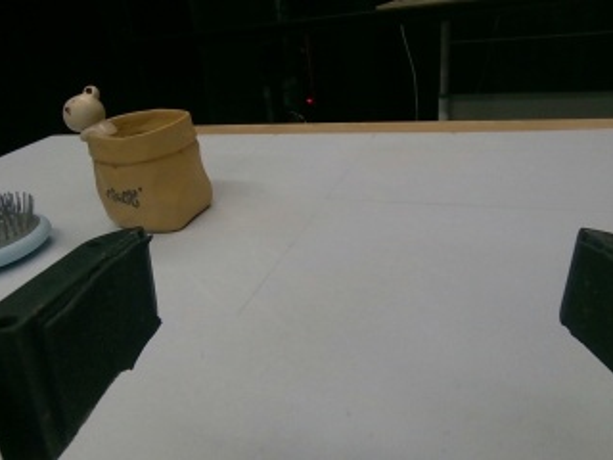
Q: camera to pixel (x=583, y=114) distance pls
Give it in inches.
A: ~57.1 in
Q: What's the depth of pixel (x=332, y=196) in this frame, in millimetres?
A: ~330 mm
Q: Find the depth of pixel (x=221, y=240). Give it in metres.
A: ~0.296 m
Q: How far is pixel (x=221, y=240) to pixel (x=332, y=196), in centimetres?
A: ~9.4 cm
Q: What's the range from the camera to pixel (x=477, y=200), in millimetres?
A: ~292 mm
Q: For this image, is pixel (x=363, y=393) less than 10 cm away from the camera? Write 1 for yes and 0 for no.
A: 0
